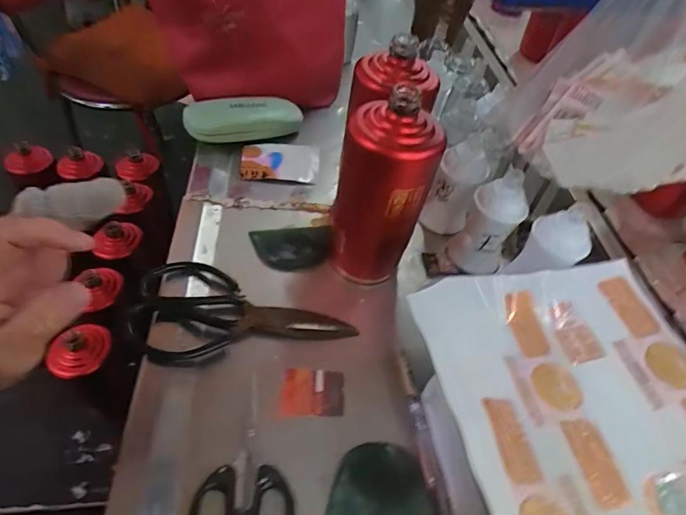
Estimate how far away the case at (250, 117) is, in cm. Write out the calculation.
Edges: (183, 123), (303, 115)
Actual size parallel to the image plane ≈ 15.9 cm
Apparent size = sqrt((303 - 183)^2 + (123 - 115)^2) = 120 px
Focal length ≈ 440 px
Distance = focal length * actual size / apparent size = 440 * 15.9 / 120 = 58.3 cm
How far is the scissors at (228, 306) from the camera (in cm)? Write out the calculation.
Edges: (149, 360), (353, 325)
Actual size parallel to the image plane ≈ 19.2 cm
Apparent size = sqrt((353 - 149)^2 + (360 - 325)^2) = 207 px
Distance = focal length * actual size / apparent size = 440 * 19.2 / 207 = 40.8 cm
